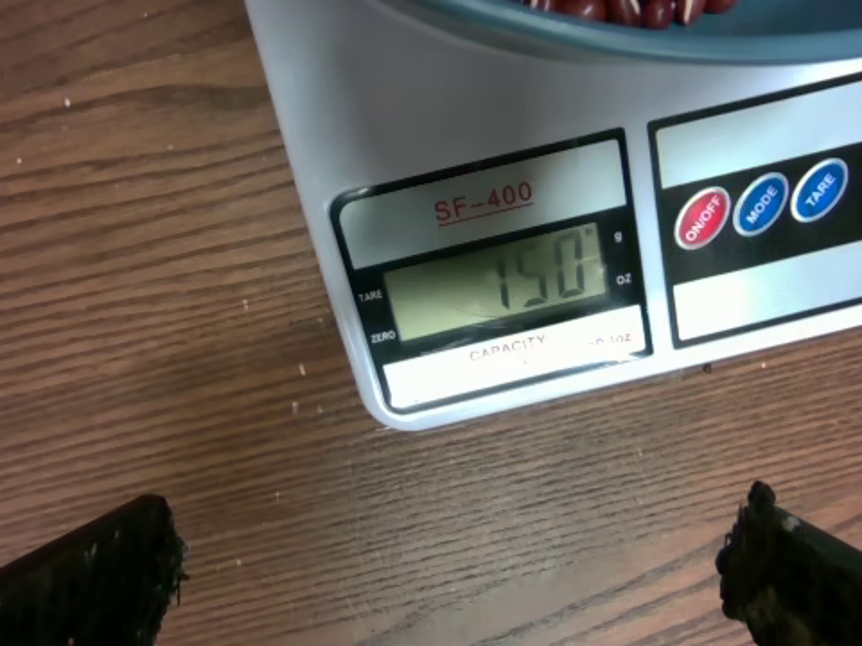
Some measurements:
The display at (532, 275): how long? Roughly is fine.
~5 cm
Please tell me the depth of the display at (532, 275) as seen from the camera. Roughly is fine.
~14 cm
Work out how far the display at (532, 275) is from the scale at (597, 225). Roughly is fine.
~2 cm
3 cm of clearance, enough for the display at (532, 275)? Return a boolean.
true
